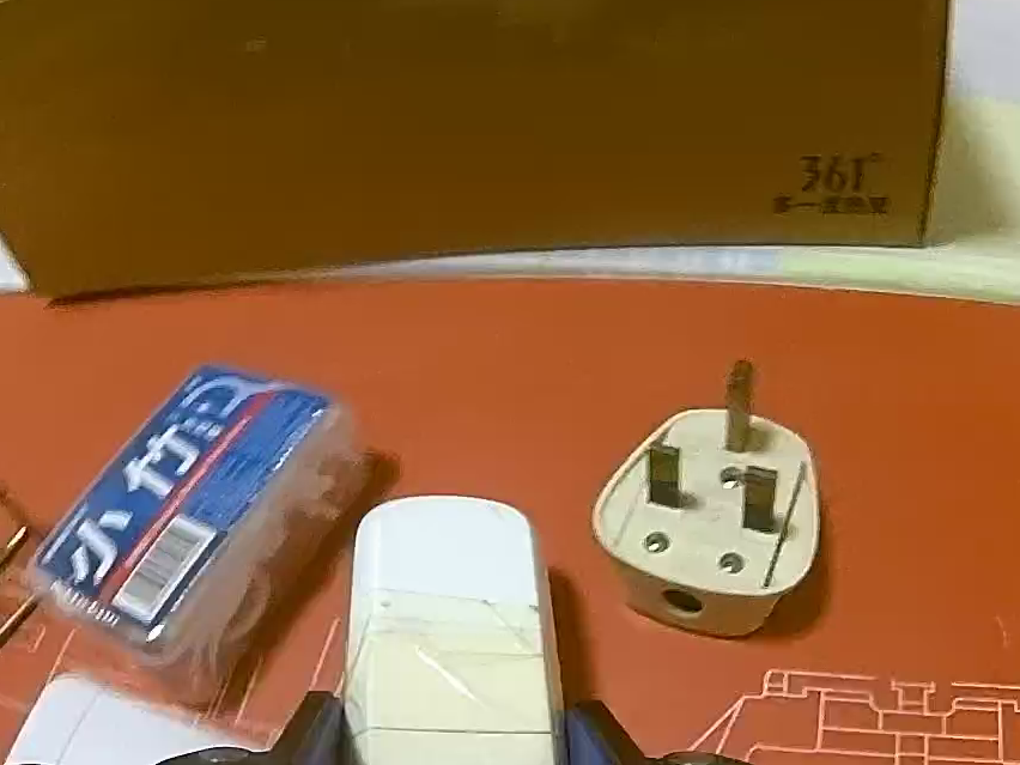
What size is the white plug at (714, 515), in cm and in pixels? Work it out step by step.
True size ≈ 4.3 cm
Edge pixels: (650, 435), (780, 596)
Size in pixels = sqrt((780 - 650)^2 + (596 - 435)^2) = 207 px
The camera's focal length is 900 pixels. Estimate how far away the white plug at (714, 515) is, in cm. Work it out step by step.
Distance from the camera = focal length * true size / size in pixels = 900 * 4.3 / 207 = 18.7 cm
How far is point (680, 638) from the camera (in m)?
0.20
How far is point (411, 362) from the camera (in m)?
0.27
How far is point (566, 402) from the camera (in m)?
0.24
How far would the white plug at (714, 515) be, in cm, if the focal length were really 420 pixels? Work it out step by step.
Distance from the camera = focal length * true size / size in pixels = 420 * 4.3 / 207 = 8.7 cm
